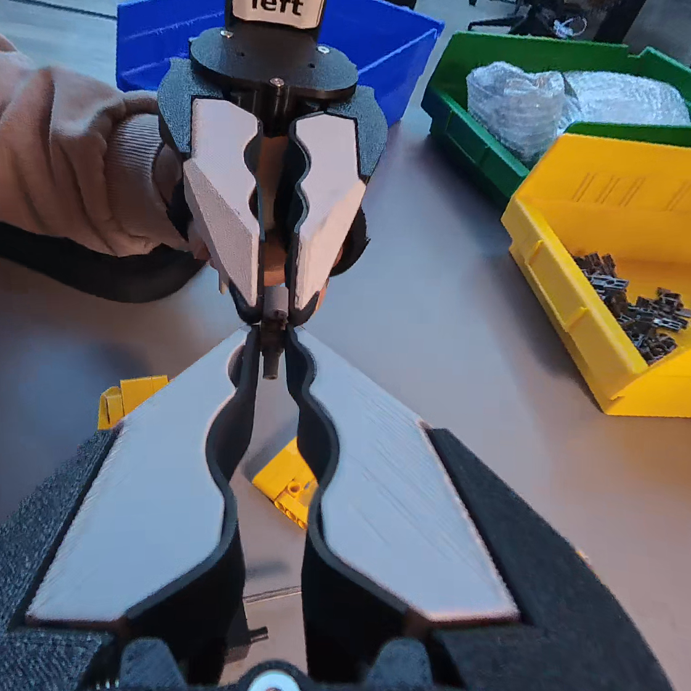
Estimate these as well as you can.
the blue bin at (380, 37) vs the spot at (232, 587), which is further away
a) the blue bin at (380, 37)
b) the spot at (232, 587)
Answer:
a
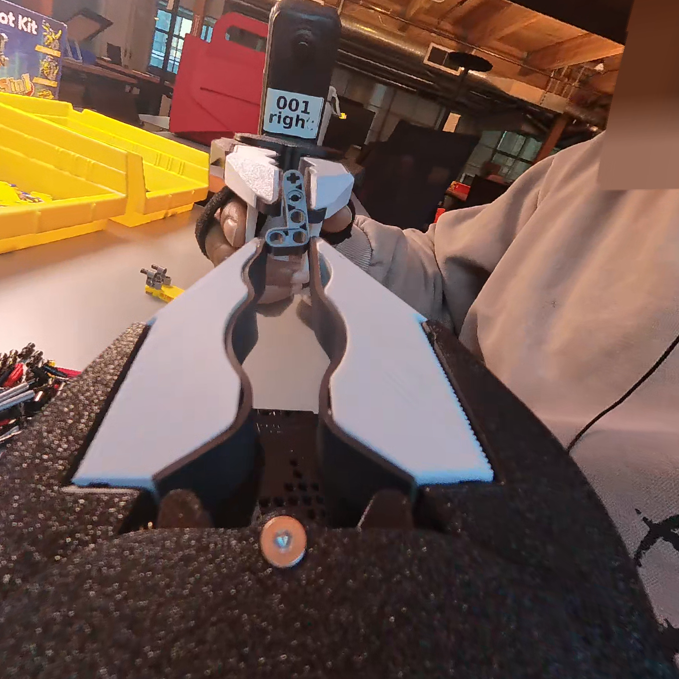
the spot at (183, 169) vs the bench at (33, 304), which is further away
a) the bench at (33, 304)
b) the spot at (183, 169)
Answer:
b
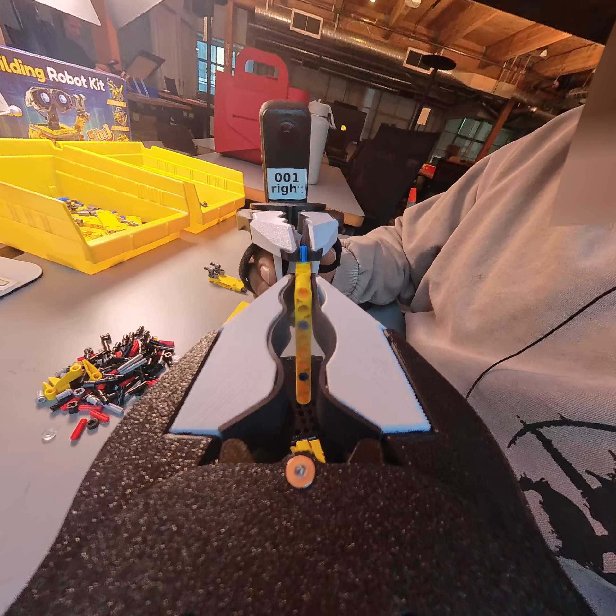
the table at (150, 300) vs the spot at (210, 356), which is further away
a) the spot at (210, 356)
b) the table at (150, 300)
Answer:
b
